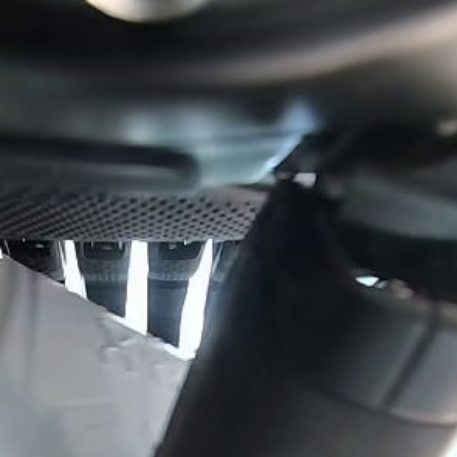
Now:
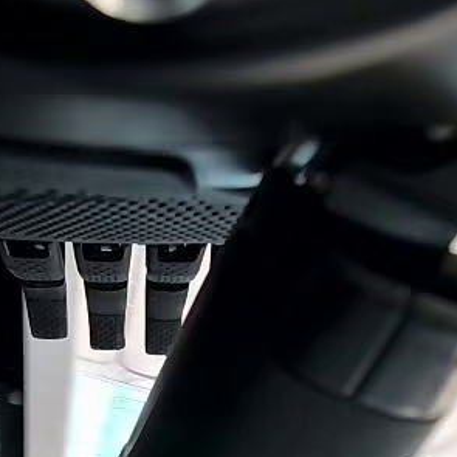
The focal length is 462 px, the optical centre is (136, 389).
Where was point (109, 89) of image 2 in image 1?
on the gripper
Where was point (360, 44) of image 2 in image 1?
on the gripper
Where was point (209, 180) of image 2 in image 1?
on the gripper
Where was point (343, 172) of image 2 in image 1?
on the gripper
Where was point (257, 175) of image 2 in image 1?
on the gripper
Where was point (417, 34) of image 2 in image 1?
on the gripper
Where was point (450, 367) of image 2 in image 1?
on the gripper
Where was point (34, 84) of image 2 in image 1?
on the gripper
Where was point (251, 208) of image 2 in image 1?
on the gripper
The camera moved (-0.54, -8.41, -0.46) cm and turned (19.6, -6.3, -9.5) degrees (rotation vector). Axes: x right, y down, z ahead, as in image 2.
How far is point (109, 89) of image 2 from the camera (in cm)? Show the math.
In image 1: it moves with the camera, so can't triangulate
Depth by eye ≈ 4.1 cm
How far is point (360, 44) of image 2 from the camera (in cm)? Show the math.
In image 1: it moves with the camera, so can't triangulate
Depth by eye ≈ 3.7 cm
